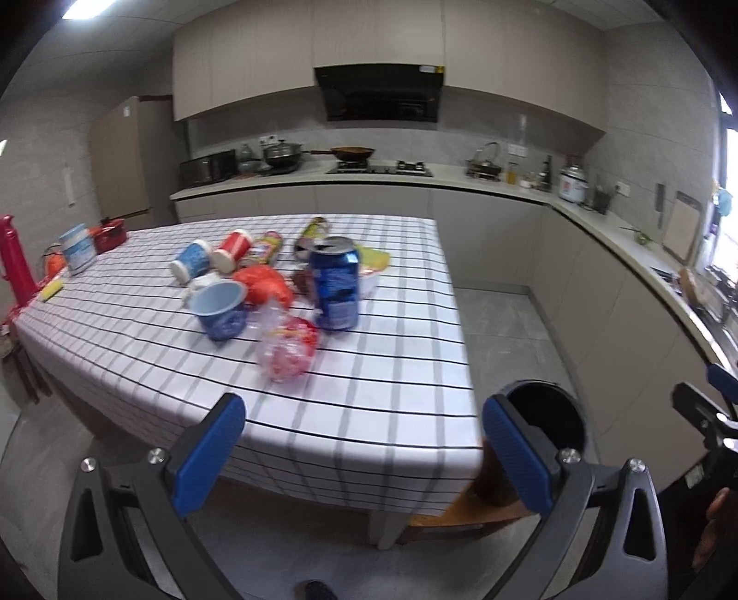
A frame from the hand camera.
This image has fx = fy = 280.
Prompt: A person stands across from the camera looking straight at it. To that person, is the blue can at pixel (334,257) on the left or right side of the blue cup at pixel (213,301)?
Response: left

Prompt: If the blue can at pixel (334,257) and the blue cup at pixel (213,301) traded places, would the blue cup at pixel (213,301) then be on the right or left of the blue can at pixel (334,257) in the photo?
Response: right

